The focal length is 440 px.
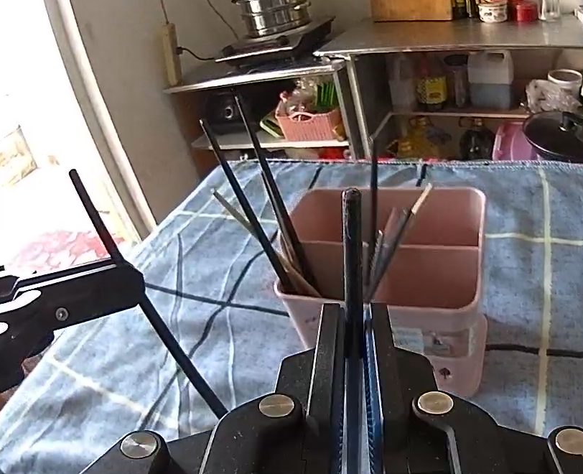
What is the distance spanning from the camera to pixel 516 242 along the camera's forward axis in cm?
43.5

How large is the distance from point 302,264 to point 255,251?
21.6 cm

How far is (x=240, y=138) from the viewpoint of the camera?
5.391ft

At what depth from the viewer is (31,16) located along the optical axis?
4.079ft

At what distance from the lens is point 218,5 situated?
1709 mm

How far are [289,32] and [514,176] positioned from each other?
42.66 inches

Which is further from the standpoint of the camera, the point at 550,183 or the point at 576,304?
the point at 550,183

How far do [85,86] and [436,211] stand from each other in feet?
4.704

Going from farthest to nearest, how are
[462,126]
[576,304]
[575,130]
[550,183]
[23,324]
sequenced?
[462,126], [575,130], [550,183], [576,304], [23,324]

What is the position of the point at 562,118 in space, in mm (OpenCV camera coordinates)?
(811, -354, 1117)

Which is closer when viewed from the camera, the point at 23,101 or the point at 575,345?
the point at 575,345

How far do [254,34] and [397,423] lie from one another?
1.574m

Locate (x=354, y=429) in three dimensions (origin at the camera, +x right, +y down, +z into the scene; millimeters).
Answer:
(16, 55, 116)

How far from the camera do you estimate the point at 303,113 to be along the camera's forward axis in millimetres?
1406

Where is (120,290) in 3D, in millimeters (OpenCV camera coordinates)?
(-69, 22, 167)

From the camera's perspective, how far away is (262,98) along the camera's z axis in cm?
159.5

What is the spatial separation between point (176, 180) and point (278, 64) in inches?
25.51

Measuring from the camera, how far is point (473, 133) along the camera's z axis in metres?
1.549

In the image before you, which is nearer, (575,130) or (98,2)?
(575,130)

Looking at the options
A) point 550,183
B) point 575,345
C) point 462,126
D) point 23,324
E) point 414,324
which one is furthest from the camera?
point 462,126

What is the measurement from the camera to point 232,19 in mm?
1793

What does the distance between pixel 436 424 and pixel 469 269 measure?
0.241 meters

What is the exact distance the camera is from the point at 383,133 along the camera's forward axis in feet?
5.002
